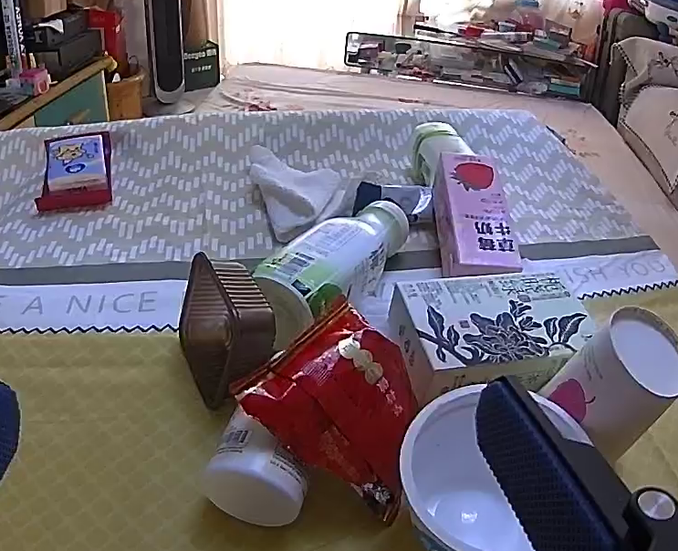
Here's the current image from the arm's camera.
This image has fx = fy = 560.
<question>How far does the point at (353, 1) sit from the point at (75, 437)? Report lengths in mm.</question>
<answer>Looks like 2882mm.</answer>
<question>How far from the camera would you say the point at (353, 1) is? Report lengths in mm.</question>
<answer>It's roughly 2707mm from the lens.</answer>
<question>please estimate depth for the point at (105, 104)
Report lengths in mm.</question>
<answer>Around 2085mm.</answer>
<question>Which one's nearer, the point at (72, 8) or the point at (612, 428)?</question>
<answer>The point at (612, 428), by the look of it.</answer>
<question>At what distance from the camera does the point at (417, 484) appear? Report lengths in mm.</question>
<answer>Roughly 242mm from the viewpoint.</answer>
<question>i need the depth for the point at (219, 156)
Report lengths in mm.</question>
<answer>The point at (219, 156) sits about 538mm away.</answer>
<question>Between the point at (105, 104) and the point at (612, 428), how far is it? Report lengths in mm.</question>
<answer>Close to 2275mm.</answer>
<question>camera to the point at (75, 437) distance pls
Report lengths in mm.</question>
<answer>Roughly 272mm.</answer>
